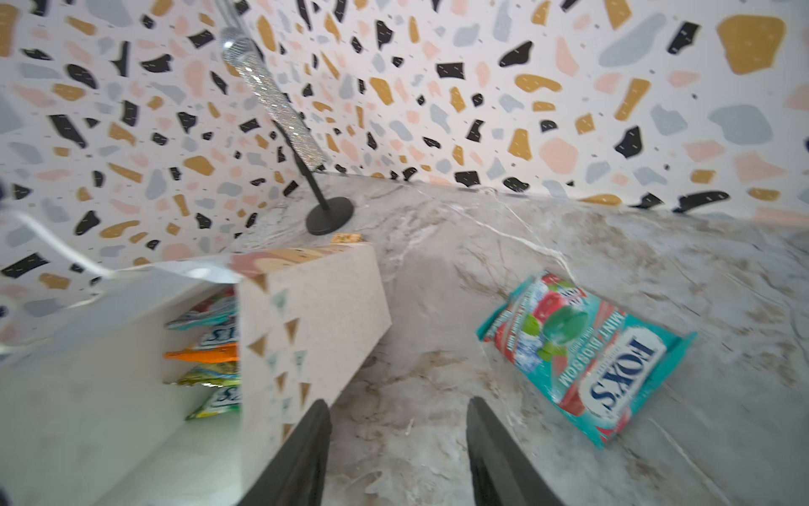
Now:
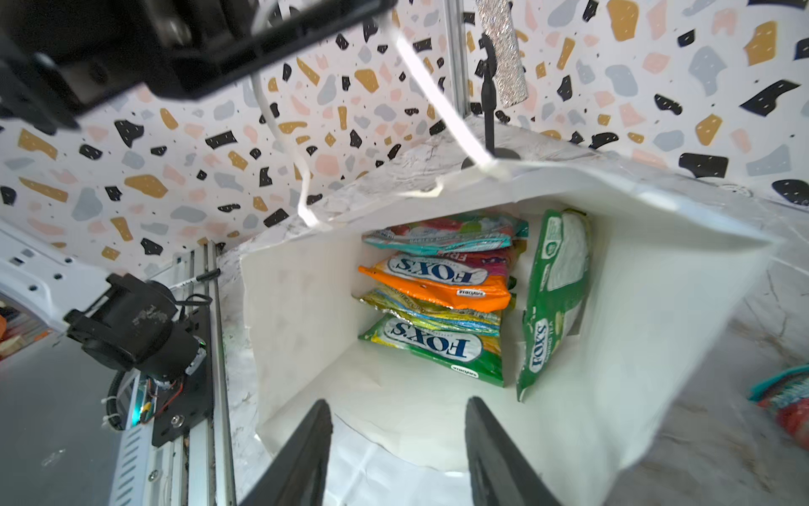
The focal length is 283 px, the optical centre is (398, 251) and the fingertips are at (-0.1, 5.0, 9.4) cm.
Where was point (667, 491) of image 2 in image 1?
[445, 430]
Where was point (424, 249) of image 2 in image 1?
[216, 319]
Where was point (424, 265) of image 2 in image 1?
[232, 329]
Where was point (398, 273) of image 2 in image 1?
[205, 346]
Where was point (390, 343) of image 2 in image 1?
[214, 412]
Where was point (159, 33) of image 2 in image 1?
out of view
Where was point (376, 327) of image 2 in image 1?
[205, 402]
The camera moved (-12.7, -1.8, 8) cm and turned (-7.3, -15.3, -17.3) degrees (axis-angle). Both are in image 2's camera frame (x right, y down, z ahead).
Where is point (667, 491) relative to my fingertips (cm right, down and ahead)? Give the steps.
In image 1: (445, 430)
Lens distortion: small
Corrected for the turn = (445, 430) rotated by (7.3, 15.3, 17.3) degrees = (469, 408)
Shift in x = 469 - 667 = -198 px
Pixels from centre = 469 - 398 = 71 px
Depth = (focal length × move right - pixels from centre × move ahead) / shift = (283 × (-12.7) - 71 × 8) / (-198) = (-3594.1 - 568) / (-198) = -4162.1 / (-198) = 21.0 cm
Right of the camera ≈ 20.0 cm
Down from the camera ≈ 16.7 cm
From the fingertips = (right, down, depth) - fingertips = (20.0, 16.7, 21.0) - (-0.1, 5.0, 9.4) = (20.1, 11.7, 11.6) cm
Is that point where the fingertips would close? no
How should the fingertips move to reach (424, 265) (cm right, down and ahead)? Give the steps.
In image 1: (232, 329)
Lens distortion: small
Corrected for the turn = (232, 329) rotated by (7.3, 15.3, 17.3) degrees = (314, 250)
Shift in x = 314 - 424 = -110 px
Pixels from centre = 314 - 398 = -84 px
Depth = (focal length × move right - pixels from centre × move ahead) / shift = (283 × (-12.7) - (-84) × 8) / (-110) = (-3594.1 - (-672)) / (-110) = -2922.1 / (-110) = 26.6 cm
Right of the camera = (x - centre x) × depth / focal length = (424 - 398) × 26.6 / 283 = 2.4 cm
Down from the camera = (y - centre y) × depth / focal length = (265 - 251) × 26.6 / 283 = 1.3 cm
From the fingertips = (right, down, depth) - fingertips = (2.4, 1.3, 26.6) - (-0.1, 5.0, 9.4) = (2.5, -3.7, 17.2) cm
Is that point where the fingertips would close? no
